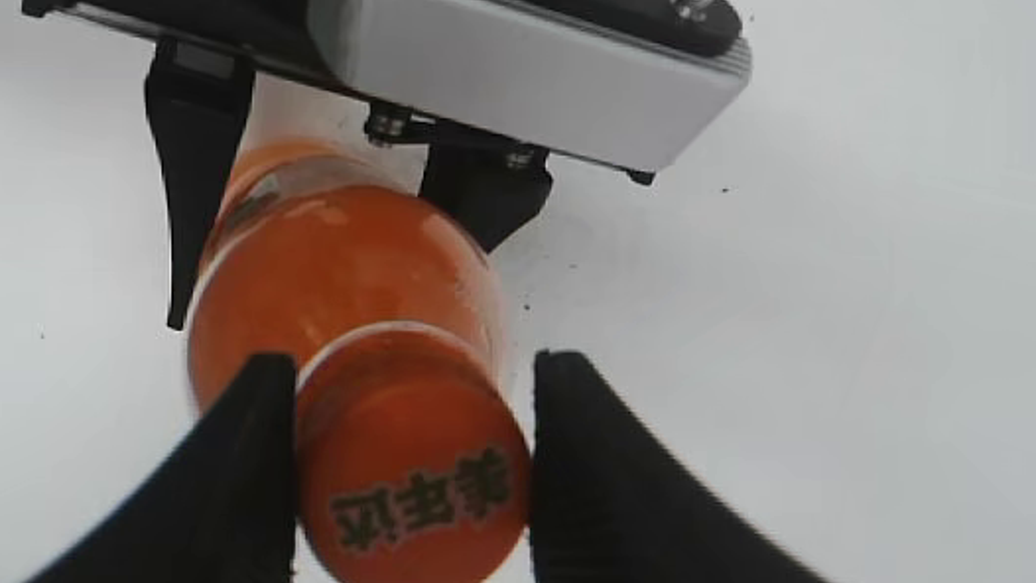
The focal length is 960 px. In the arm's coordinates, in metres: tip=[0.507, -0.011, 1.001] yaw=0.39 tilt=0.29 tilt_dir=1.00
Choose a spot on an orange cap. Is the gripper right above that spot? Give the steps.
Orange cap: at (412, 452)
Spot straight below the gripper: (419, 427)
Offset right in the picture ≈ -0.003 m
Offset up in the picture ≈ -0.001 m
Picture right, in the arm's axes = (cos(yaw), sin(yaw)) = (cos(0.39), sin(0.39)) = (0.925, 0.380)
Picture up, in the arm's axes = (-sin(yaw), cos(yaw)) = (-0.380, 0.925)
Move = offset right × picture right + offset up × picture up = -0.003 × (0.925, 0.380) + (-0.001) × (-0.380, 0.925) = (-0.002, -0.002) m
Target = tip + move = (0.507, -0.011) + (-0.002, -0.002) = (0.505, -0.013) m
Distance to move = √((-0.002)² + (-0.002)²) = 0.003 m
Lined up (within 0.02 m)? 0.003 < 0.02, so yes
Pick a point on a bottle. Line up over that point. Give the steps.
Bottle: at (337, 270)
Spot straight below the gripper: (419, 427)
Offset right in the picture ≈ 0.000 m
Offset up in the picture ≈ 0.003 m
Picture right, in the arm's axes = (cos(yaw), sin(yaw)) = (cos(0.39), sin(0.39)) = (0.925, 0.380)
Picture up, in the arm's axes = (-sin(yaw), cos(yaw)) = (-0.380, 0.925)
Move = offset right × picture right + offset up × picture up = 0.000 × (0.925, 0.380) + 0.003 × (-0.380, 0.925) = (-0.001, 0.003) m
Target = tip + move = (0.507, -0.011) + (-0.001, 0.003) = (0.506, -0.008) m
Distance to move = √((-0.001)² + 0.003²) = 0.003 m
Lined up to begin with (within 0.02 m)? 0.003 < 0.02, so yes
